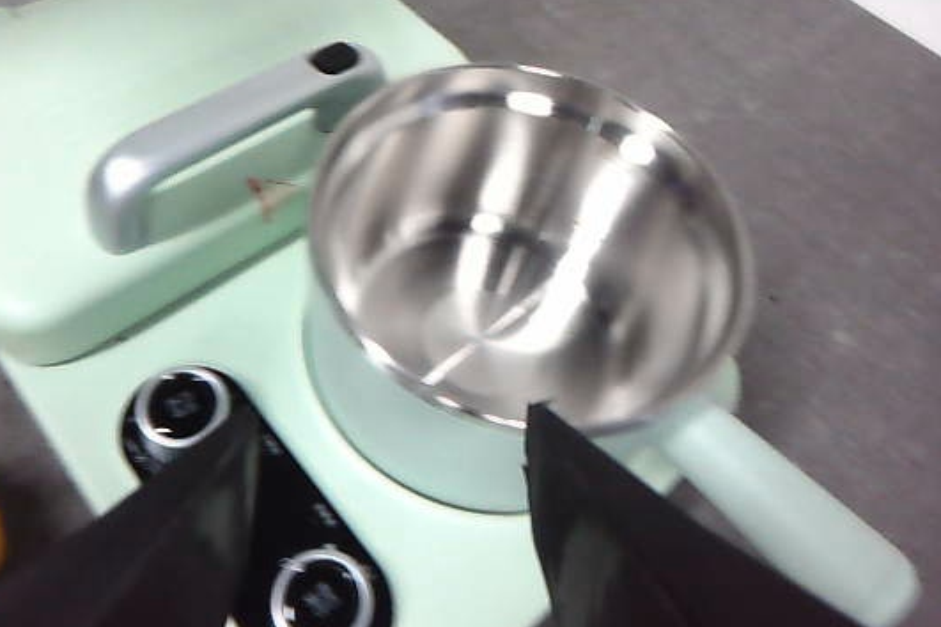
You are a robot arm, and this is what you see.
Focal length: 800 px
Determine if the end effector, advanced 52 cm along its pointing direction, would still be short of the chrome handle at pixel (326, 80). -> no
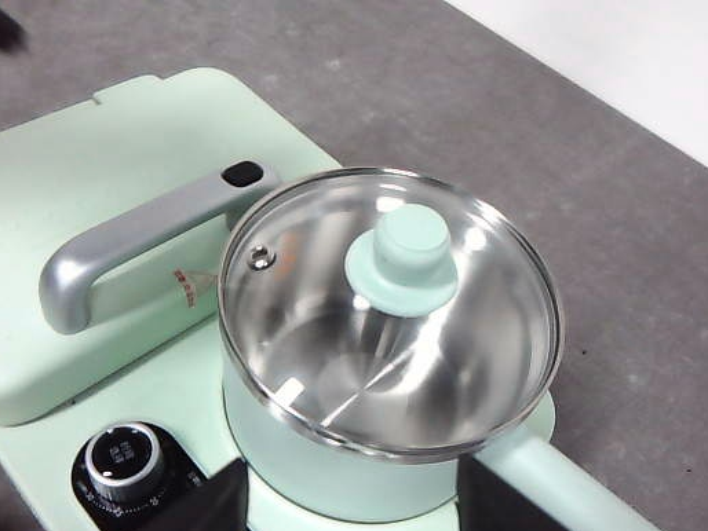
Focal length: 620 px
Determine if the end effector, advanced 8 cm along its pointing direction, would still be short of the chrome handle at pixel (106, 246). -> yes
